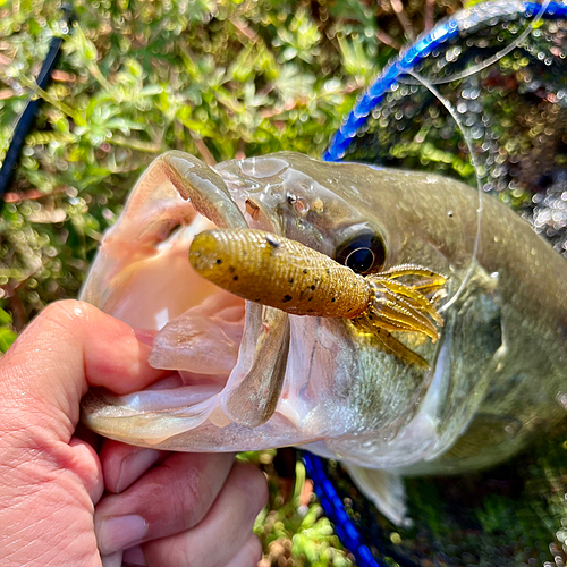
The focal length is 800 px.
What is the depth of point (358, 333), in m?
0.294
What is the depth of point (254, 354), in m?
0.258
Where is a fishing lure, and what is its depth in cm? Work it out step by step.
Pixel: (321, 284)
Opposite edges: (189, 250), (441, 320)
Apparent size = sqrt((441 - 189)**2 + (320 - 250)**2) = 262 px
Real size ~ 8.0 cm
Depth = focal length * real size / apparent size = 800 * 8.0 / 262 = 24.4 cm
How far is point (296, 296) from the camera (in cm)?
23.8
